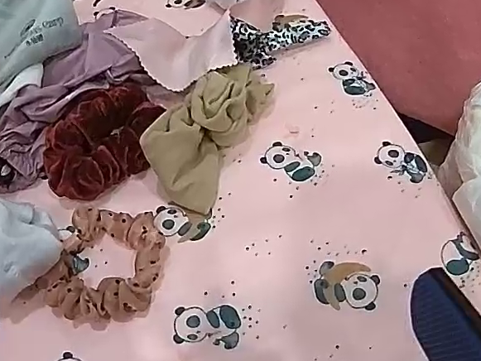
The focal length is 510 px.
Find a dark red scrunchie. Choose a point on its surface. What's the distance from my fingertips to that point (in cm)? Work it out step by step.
Where the fingertips would meet: pixel (203, 263), depth ≈ 13.1 cm
Dark red scrunchie: pixel (93, 150), depth ≈ 31.1 cm
Forward = object depth - fingertip depth = 31.1 - 13.1 = 18.0 cm
Right of the fingertips ≈ -6.8 cm
Down from the fingertips ≈ -2.3 cm
Total distance = sqrt(forward^2 + right^2 + down^2) = sqrt(18.0^2 + (-6.8)^2 + (-2.3)^2) = 19.4 cm
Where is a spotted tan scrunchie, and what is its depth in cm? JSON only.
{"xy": [112, 299], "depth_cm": 25.0}
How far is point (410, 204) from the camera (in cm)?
27.8
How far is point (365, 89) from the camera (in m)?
0.346
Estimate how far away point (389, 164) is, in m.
0.299
